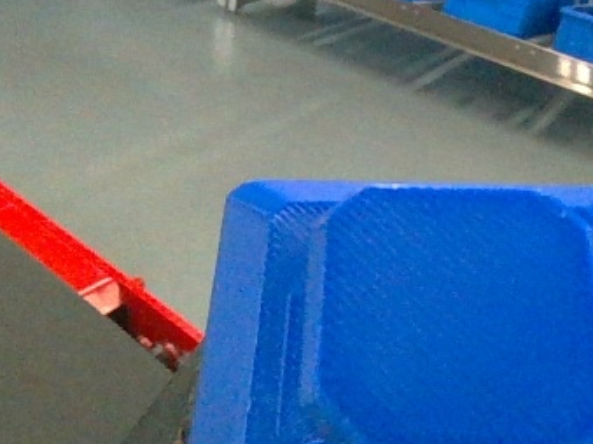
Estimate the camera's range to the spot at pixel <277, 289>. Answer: Roughly 7.2 centimeters
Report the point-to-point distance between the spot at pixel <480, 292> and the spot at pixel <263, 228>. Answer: Roughly 2.3 centimeters
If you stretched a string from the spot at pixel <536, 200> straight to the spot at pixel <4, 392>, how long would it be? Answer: Roughly 44.9 centimeters
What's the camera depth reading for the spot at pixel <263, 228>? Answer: Roughly 7.5 centimeters
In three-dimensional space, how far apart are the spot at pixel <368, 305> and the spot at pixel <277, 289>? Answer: Roughly 1.1 centimeters
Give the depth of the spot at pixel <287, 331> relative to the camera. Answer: Roughly 7.0 centimeters
